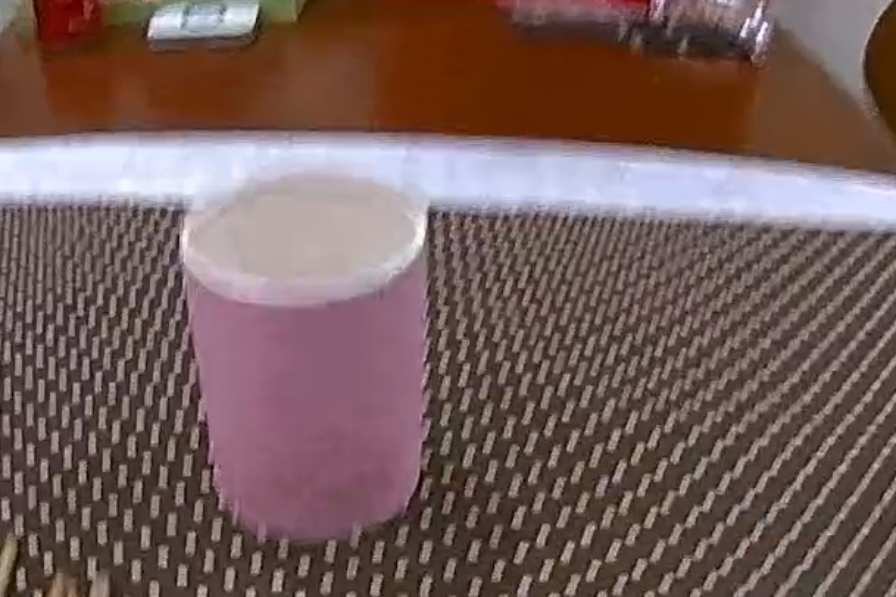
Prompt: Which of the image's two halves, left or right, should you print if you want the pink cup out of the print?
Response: Right.

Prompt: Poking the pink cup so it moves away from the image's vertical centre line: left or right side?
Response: Right.

